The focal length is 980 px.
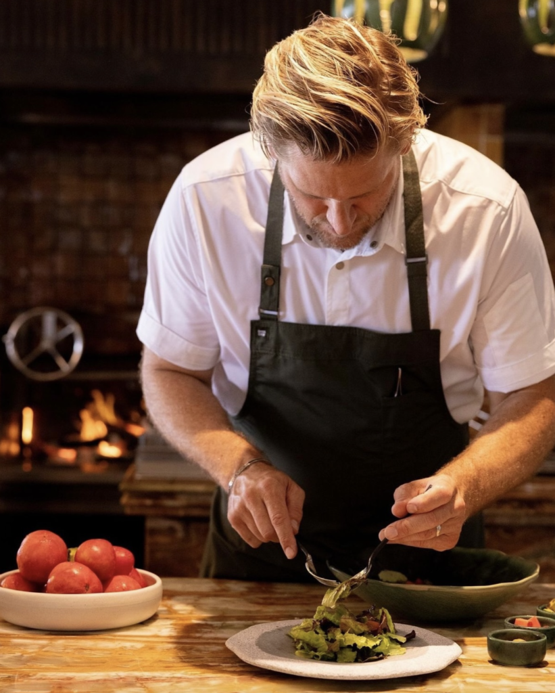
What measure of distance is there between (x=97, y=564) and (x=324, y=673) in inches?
18.8

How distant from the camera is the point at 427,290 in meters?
1.86

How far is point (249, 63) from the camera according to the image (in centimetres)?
361

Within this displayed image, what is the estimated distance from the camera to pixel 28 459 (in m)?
4.29

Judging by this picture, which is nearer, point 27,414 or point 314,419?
point 314,419

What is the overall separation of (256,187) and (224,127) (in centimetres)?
260

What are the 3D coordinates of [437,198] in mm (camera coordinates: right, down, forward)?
(305, -282, 1877)

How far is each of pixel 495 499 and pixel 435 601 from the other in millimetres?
227

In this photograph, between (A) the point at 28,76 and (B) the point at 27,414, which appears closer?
(A) the point at 28,76

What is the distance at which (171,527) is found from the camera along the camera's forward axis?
2930mm

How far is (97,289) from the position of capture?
4508 mm

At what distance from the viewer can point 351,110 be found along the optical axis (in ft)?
4.89

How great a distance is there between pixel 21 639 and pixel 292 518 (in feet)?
1.54

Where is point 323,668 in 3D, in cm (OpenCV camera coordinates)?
(6, 44, 135)

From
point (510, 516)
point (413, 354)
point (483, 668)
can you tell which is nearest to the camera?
point (483, 668)

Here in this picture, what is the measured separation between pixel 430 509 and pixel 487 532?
155 centimetres

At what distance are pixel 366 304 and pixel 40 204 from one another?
116 inches

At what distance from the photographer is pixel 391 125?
155 centimetres

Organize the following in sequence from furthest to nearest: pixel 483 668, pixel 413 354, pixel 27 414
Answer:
pixel 27 414 → pixel 413 354 → pixel 483 668

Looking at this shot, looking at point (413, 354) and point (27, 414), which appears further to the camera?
point (27, 414)

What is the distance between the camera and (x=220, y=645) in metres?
1.52

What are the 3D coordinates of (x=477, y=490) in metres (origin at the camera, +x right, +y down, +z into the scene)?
(0.33, 0.24, 1.63)

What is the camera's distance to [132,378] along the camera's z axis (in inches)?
173
